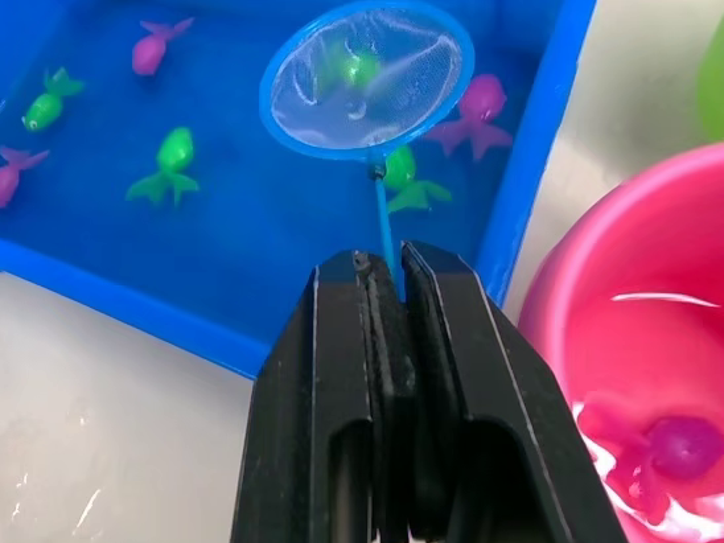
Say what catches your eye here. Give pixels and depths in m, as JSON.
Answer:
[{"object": "pink fish", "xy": [659, 456], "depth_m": 0.172}, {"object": "green fish", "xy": [346, 66], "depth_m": 0.192}]

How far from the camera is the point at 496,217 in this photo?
6.09 inches

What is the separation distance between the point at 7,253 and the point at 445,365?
18.4cm

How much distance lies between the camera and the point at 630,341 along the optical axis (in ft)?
0.619

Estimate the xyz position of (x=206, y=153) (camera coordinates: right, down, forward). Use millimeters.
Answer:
(-78, -59, 256)

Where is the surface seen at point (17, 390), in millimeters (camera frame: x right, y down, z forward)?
(-176, 61, 257)

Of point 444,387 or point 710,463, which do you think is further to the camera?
point 710,463

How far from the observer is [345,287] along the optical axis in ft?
0.239

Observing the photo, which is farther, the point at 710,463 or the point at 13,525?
the point at 13,525

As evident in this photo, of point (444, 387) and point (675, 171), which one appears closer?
point (444, 387)

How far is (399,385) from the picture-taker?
0.204 feet

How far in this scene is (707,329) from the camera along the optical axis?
18.7 cm

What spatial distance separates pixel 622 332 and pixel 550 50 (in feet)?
0.338

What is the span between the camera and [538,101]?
0.172m

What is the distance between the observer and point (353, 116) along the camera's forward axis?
7.17 inches

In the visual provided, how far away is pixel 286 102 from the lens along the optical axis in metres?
0.189

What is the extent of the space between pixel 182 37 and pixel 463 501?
306mm

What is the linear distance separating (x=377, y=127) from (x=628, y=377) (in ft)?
0.407
